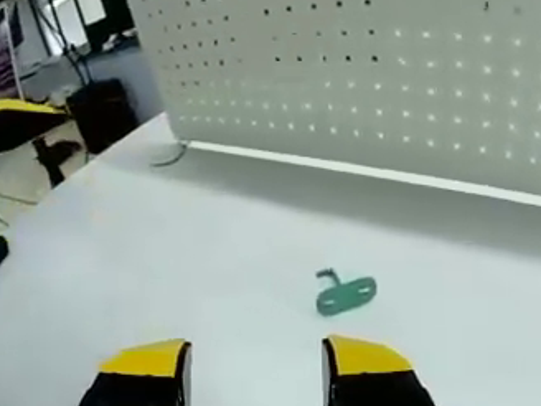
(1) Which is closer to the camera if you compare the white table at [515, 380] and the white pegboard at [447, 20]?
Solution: the white table
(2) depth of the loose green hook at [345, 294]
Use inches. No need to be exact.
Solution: 9 inches
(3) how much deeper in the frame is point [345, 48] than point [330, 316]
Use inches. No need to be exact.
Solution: 2 inches
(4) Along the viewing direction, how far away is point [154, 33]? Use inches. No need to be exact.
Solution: 16 inches
